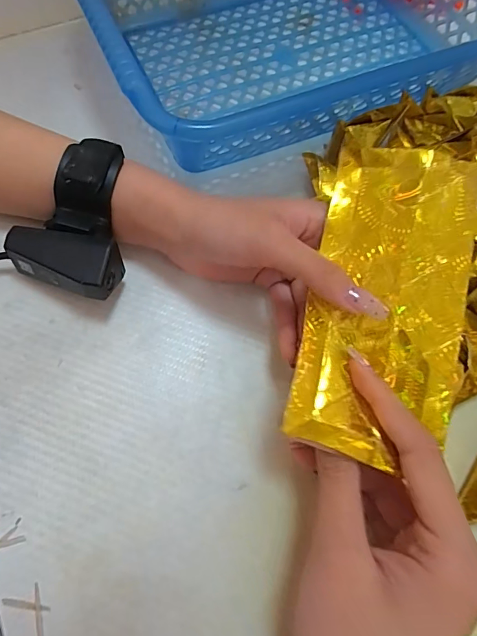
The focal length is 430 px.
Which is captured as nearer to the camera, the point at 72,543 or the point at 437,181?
the point at 437,181

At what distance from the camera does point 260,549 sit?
0.254 m

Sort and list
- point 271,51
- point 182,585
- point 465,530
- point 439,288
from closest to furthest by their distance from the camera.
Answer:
point 465,530, point 439,288, point 182,585, point 271,51

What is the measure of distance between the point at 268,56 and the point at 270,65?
0.012 m

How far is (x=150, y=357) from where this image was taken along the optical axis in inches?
10.82

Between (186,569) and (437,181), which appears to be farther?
(186,569)

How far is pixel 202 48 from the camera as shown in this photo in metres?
0.350

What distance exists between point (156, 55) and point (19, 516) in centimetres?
35.4

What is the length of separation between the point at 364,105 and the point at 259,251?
16.9 cm

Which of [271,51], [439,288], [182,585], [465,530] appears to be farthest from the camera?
[271,51]

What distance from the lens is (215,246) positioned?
0.765 feet

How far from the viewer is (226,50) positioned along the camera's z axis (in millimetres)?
353

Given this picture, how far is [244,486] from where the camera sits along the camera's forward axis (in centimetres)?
26.1

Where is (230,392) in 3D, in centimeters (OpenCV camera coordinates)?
(-0.8, 4.0, 27.4)

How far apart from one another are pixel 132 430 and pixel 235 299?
4.00 inches

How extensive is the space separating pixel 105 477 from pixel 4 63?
0.347 m

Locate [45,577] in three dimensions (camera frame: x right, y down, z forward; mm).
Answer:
(-98, 123, 234)

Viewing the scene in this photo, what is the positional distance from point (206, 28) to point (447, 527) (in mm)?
397

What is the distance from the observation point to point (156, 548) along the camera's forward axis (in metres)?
0.246

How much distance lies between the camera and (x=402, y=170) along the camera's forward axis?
0.222 meters

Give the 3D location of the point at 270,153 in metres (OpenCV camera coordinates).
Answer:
(0.023, -0.130, 0.325)

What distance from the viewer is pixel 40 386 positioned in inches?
10.16

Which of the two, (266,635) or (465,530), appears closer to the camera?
(465,530)
